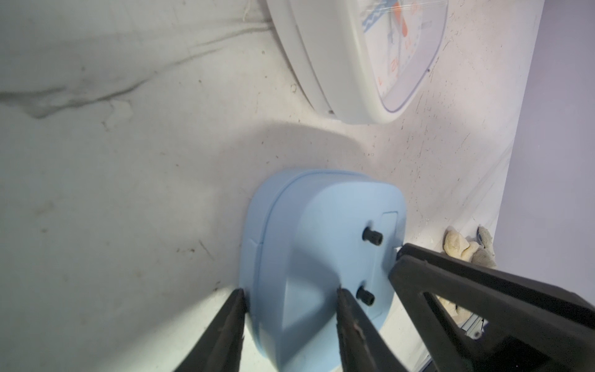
- Depth to the point at x=135, y=34, please.
1) 7cm
2) 12cm
- 1
- Give the depth of the point at x=94, y=82 relative to the camera.
1) 12cm
2) 23cm
3) 7cm
4) 44cm
- 3
- what is distance between the point at x=432, y=75 and the point at x=135, y=34
1) 23cm
2) 16cm
3) 34cm
4) 49cm
- 1
- Estimate, in the real 3D scene, the distance from the point at x=94, y=82 to the point at x=255, y=87.
1) 6cm
2) 4cm
3) 12cm
4) 8cm
- 1
- closer one? the point at x=455, y=351 / the point at x=432, y=75
1) the point at x=455, y=351
2) the point at x=432, y=75
- 1
- which one closer to camera, the point at x=171, y=205 or the point at x=511, y=215?
1) the point at x=171, y=205
2) the point at x=511, y=215
- 1
- Estimate the distance from the camera to the point at x=255, y=87.
1) 6cm
2) 4cm
3) 10cm
4) 2cm
- 3
